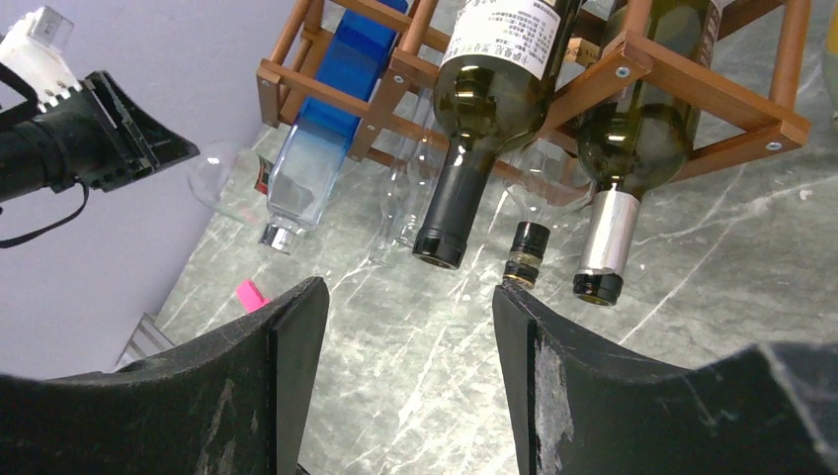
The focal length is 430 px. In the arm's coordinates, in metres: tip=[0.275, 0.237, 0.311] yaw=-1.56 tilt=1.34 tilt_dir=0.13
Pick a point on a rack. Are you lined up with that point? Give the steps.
Rack: at (635, 58)
Spot straight below the gripper: (570, 381)
Gap right in the image ~ 0.093 m
Gap up in the image ~ 0.134 m
Image right, in the arm's axes = (cos(yaw), sin(yaw)) = (cos(-1.56), sin(-1.56)) = (0.011, -1.000)
Image up, in the arm's axes = (-sin(yaw), cos(yaw)) = (1.000, 0.011)
Move = gap right * image right + gap up * image up = 0.093 * (0.011, -1.000) + 0.134 * (1.000, 0.011) = (0.135, -0.092) m
New position = tip + move = (0.275, 0.237) + (0.135, -0.092) = (0.410, 0.145) m
Distance to move = sqrt(0.135**2 + (-0.092)**2) = 0.163 m
Lined up (within 0.02 m)? 0.163 >= 0.02, so no
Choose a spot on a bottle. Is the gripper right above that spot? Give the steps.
Bottle: at (501, 59)
Spot straight below the gripper: (570, 381)
Gap right in the image ~ 0.028 m, after correcting for the viewing angle (in raw pixels, the point is left of the landing spot)
Gap up in the image ~ 0.146 m
Image right, in the arm's axes = (cos(yaw), sin(yaw)) = (cos(-1.56), sin(-1.56)) = (0.011, -1.000)
Image up, in the arm's axes = (-sin(yaw), cos(yaw)) = (1.000, 0.011)
Move = gap right * image right + gap up * image up = 0.028 * (0.011, -1.000) + 0.146 * (1.000, 0.011) = (0.146, -0.026) m
New position = tip + move = (0.275, 0.237) + (0.146, -0.026) = (0.421, 0.211) m
Distance to move = sqrt(0.146**2 + (-0.026)**2) = 0.148 m
Lined up (within 0.02 m)? 0.148 >= 0.02, so no
